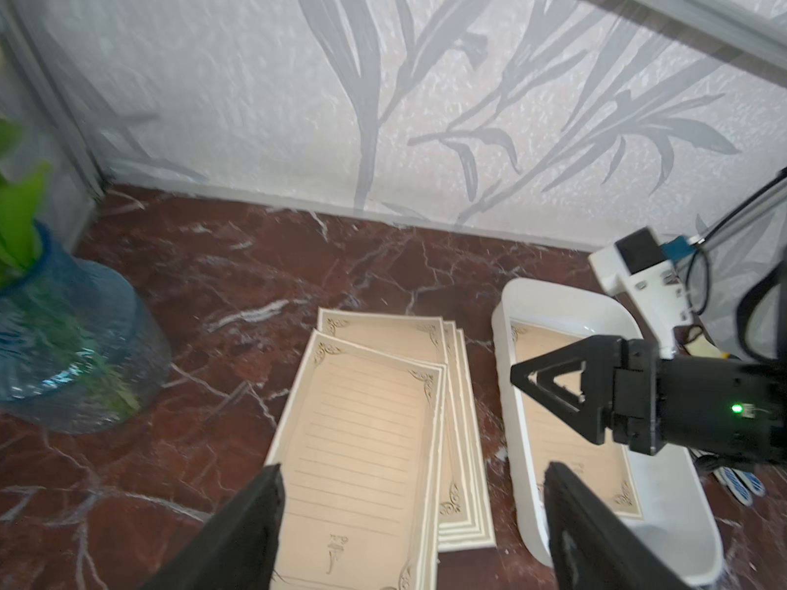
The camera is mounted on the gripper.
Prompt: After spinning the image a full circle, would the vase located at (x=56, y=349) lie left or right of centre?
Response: left

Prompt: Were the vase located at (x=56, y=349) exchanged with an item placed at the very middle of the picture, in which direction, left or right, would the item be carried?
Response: left

